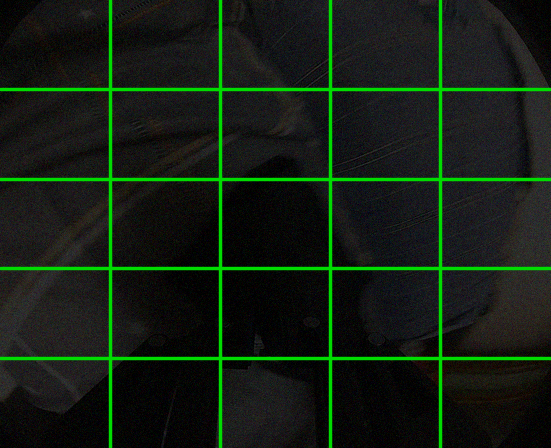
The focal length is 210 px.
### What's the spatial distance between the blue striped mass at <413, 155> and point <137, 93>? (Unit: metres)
0.36

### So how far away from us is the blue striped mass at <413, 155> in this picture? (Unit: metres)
0.26

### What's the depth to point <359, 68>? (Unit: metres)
0.21

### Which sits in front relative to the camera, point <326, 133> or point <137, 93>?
point <137, 93>

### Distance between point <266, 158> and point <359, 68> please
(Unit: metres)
0.19

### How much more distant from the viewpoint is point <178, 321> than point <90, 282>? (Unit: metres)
0.04

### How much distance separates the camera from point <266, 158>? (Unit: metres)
0.22

